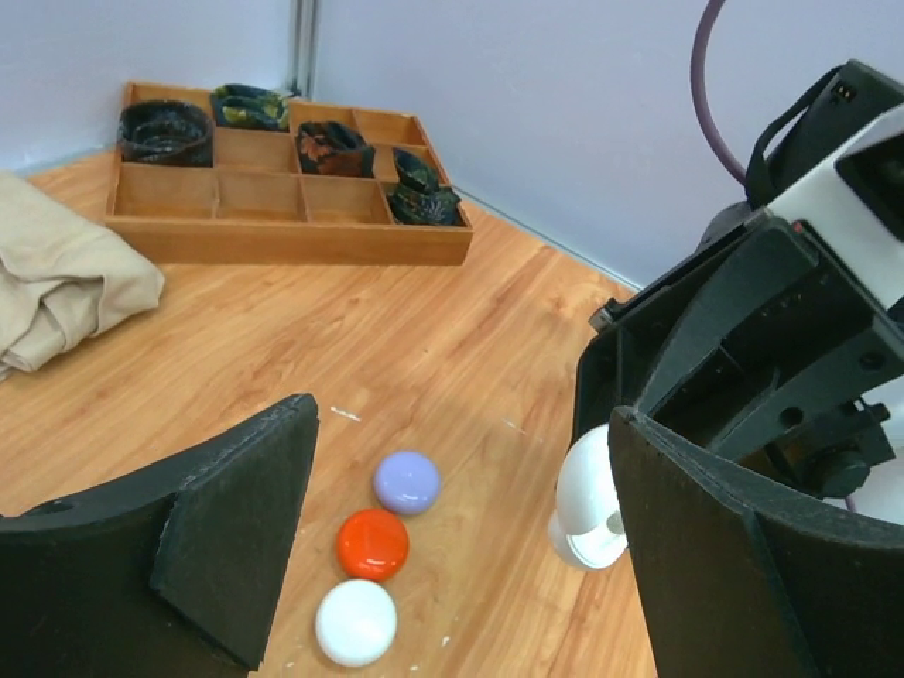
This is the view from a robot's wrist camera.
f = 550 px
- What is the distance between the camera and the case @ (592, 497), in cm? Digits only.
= 16.7
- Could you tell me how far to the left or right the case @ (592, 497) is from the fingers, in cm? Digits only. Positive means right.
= 4.1
